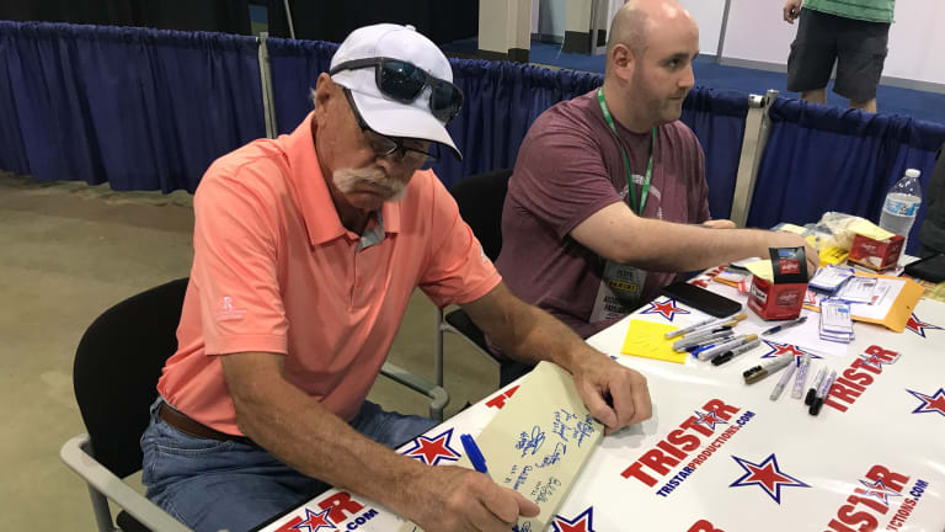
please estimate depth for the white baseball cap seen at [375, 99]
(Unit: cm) About 137.3 cm.
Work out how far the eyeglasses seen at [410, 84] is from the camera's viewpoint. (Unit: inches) About 54.5 in.
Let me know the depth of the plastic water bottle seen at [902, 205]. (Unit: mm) About 2059 mm.
